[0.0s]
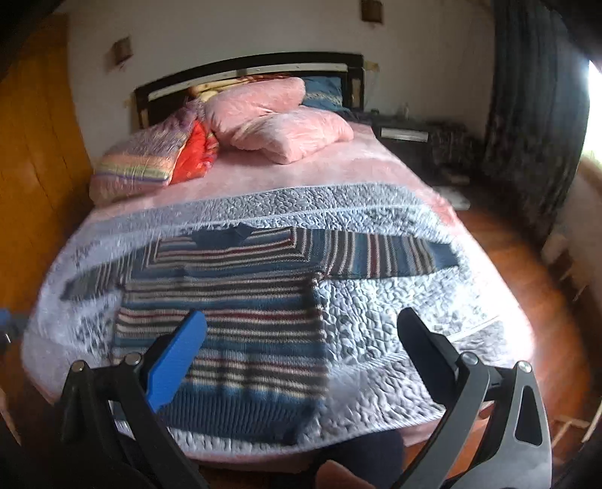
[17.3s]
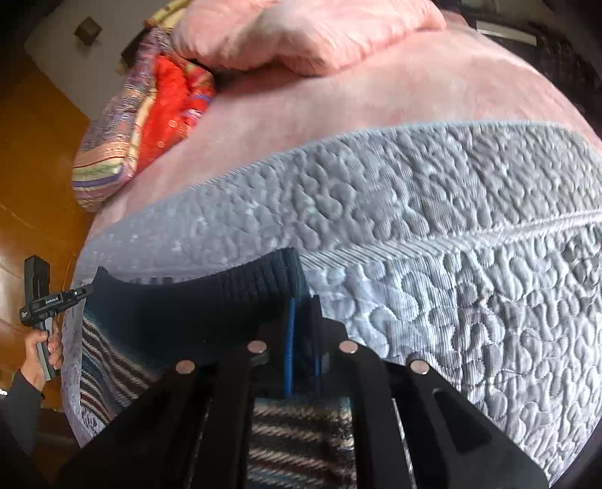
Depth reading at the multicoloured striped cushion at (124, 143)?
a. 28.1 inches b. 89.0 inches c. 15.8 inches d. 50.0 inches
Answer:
c. 15.8 inches
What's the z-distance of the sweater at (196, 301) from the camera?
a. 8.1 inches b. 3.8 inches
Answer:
a. 8.1 inches
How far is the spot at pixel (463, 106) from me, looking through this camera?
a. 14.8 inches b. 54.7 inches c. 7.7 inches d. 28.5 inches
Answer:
c. 7.7 inches
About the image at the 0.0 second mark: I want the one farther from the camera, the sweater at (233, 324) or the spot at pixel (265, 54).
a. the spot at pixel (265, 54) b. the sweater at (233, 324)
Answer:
a. the spot at pixel (265, 54)
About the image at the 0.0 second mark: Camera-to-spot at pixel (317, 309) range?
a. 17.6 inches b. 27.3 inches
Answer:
a. 17.6 inches
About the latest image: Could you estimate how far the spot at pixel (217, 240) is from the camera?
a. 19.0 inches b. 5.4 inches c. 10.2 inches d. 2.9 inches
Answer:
c. 10.2 inches
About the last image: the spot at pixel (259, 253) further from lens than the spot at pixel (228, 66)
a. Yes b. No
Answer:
b. No
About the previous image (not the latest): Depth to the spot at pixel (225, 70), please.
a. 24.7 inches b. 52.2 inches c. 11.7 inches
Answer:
b. 52.2 inches
